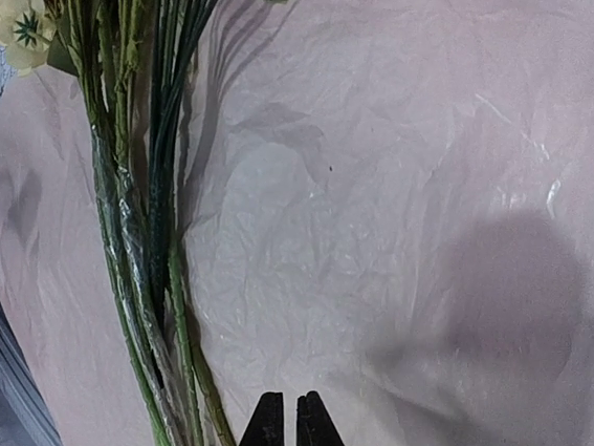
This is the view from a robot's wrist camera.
Checking: how far is the surface at (x=346, y=294) from my camera right now? A rough figure will do.
13 cm
How far would I have to move to get from the surface at (x=124, y=401) to the surface at (x=346, y=294) in a straight line? A rough figure will do.
17 cm
Farther one, the surface at (x=147, y=385) or the surface at (x=51, y=169)?
the surface at (x=51, y=169)
Camera-wise, the surface at (x=53, y=220) or the surface at (x=124, y=401), which is closer?
the surface at (x=124, y=401)
Kindly provide the distance between the surface at (x=486, y=181) and the surface at (x=53, y=220). A rough figure will do.
27 cm
What's the z-distance of the surface at (x=321, y=255) from the camera? A rough figure will do.
13 cm
Any idea how far the surface at (x=321, y=255) is from the surface at (x=147, y=385)? A rough figure will do.
11 cm
